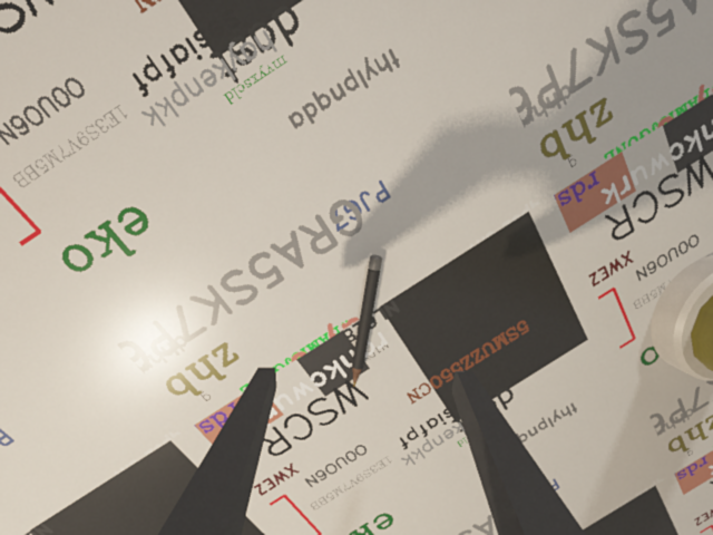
the pen at (x=365, y=315) camera distance (mm): 227
3D distance between the point at (x=468, y=124) and the pen at (x=365, y=315) (mm): 127
the point at (x=199, y=59) z-depth (mm): 187
camera depth of the point at (x=253, y=309) (mm): 224
lens-to-point at (x=631, y=2) distance (mm): 208
distance from camera to the point at (x=403, y=129) (mm): 209
